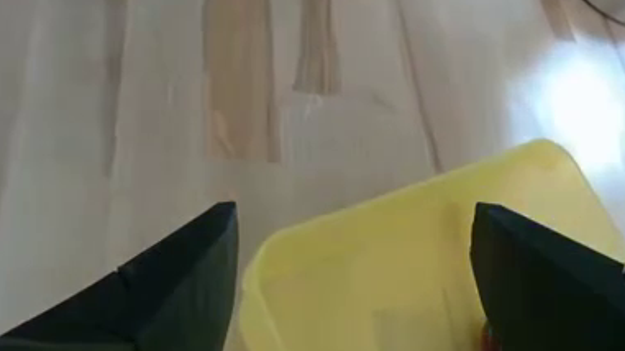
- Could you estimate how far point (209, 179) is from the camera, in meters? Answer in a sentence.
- Point (209, 179) has a depth from the camera of 0.277 m.
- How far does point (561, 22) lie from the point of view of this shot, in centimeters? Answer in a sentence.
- From where the picture was taken, point (561, 22) is about 43.9 cm away.
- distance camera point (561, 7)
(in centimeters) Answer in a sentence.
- From the lens, point (561, 7) is about 44.8 cm away.
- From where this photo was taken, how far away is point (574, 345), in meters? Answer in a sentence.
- The distance from the camera to point (574, 345) is 0.072 m.
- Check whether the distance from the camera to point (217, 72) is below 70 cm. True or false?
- True
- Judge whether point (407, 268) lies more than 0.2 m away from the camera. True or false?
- True
